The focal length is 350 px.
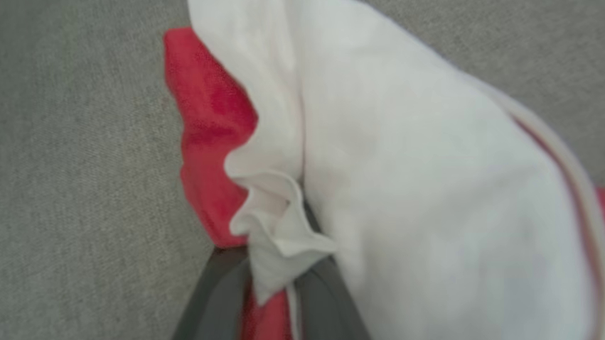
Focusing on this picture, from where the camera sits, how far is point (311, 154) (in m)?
0.093

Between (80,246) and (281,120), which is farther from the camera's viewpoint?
(80,246)

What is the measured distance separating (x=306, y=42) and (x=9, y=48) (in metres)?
0.146

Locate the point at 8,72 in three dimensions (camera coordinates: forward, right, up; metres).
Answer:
(0.139, -0.132, 0.044)

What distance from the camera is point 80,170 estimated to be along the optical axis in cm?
12.2

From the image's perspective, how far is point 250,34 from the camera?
0.296 ft

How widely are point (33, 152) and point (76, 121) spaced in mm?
22

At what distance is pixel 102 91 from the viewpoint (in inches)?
5.08

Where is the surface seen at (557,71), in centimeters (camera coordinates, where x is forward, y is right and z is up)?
(12.0, 8.1, 3.2)

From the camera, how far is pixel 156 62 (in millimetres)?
129

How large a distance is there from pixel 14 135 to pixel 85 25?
2.20 inches

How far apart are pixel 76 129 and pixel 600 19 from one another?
19.2 centimetres

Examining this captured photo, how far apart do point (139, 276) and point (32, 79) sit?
0.102 m

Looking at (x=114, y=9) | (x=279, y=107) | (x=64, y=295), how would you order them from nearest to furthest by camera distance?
1. (x=279, y=107)
2. (x=64, y=295)
3. (x=114, y=9)

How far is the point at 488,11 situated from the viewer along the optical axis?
0.416 ft

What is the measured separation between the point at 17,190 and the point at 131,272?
6.3cm

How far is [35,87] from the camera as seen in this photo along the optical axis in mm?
134

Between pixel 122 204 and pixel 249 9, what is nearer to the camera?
pixel 249 9

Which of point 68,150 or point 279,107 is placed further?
point 68,150

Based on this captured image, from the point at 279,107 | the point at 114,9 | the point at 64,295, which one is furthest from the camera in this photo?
the point at 114,9

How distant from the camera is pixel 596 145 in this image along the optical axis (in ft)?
0.369

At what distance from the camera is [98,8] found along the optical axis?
0.460 feet

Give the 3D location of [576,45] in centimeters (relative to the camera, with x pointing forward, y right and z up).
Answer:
(12.3, 9.0, 4.1)
